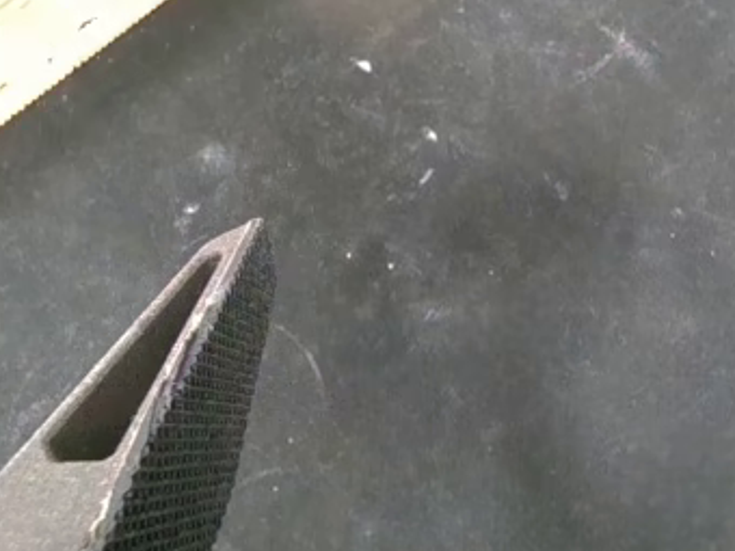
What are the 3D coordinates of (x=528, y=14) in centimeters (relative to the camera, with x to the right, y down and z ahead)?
(6.2, -10.0, 25.8)

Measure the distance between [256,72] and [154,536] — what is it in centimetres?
20.4

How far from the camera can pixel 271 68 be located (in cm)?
26.0

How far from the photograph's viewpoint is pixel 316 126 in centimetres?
25.4

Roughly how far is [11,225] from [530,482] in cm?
19.2

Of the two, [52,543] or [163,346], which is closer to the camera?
[52,543]

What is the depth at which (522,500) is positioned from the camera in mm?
220

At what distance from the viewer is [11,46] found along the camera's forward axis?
0.789ft

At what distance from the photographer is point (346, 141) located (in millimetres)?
251

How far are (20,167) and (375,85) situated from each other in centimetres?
12.5

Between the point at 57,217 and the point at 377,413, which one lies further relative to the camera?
the point at 57,217

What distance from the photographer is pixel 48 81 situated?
262 mm

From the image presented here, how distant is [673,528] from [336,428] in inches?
4.47

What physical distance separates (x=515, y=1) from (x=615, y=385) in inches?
5.87

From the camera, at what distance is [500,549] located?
8.56 inches

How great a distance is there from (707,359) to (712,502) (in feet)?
0.153

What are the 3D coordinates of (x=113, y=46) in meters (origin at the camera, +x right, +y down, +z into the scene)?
(-0.090, -0.083, 0.267)

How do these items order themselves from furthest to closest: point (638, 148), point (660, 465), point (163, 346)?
point (638, 148), point (660, 465), point (163, 346)

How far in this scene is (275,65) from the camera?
26.0 cm

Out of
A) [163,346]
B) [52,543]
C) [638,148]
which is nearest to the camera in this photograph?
[52,543]

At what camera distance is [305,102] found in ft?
0.840

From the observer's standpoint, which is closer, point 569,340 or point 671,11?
point 569,340

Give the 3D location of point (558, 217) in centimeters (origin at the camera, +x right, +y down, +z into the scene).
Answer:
(6.8, -2.1, 24.0)
